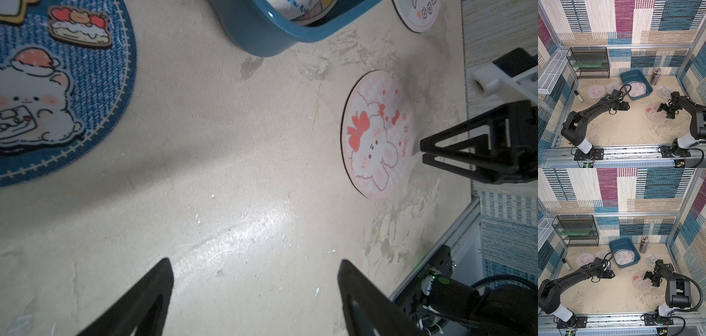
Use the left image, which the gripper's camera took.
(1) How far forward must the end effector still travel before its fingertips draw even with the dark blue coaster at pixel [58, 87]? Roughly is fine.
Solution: approx. 3 in
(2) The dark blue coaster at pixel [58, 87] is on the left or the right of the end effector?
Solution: left
